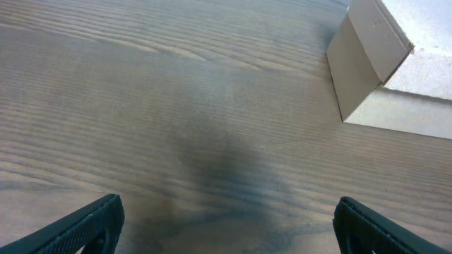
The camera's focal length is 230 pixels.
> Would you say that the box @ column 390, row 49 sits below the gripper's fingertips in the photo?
No.
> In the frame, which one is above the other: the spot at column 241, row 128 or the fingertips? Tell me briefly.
In the frame, the spot at column 241, row 128 is above the fingertips.
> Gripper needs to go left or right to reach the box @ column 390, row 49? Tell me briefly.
Right.
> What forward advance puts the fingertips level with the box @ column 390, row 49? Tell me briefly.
14 cm or so.
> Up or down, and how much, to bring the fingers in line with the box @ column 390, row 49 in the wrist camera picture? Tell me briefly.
Approximately 5 cm up.
